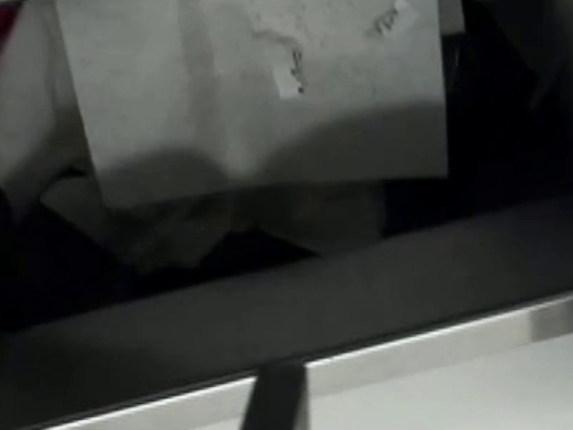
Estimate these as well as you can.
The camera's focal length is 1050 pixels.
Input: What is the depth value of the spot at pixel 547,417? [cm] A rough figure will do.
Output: approx. 41 cm
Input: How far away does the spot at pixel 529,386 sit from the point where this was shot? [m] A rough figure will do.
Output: approx. 0.40 m
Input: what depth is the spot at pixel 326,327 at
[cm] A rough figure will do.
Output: approx. 41 cm
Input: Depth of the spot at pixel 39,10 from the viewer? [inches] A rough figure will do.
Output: approx. 21 in
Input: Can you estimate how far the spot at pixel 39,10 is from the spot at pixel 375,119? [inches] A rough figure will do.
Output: approx. 7 in
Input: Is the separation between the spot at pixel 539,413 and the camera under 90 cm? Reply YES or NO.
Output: YES
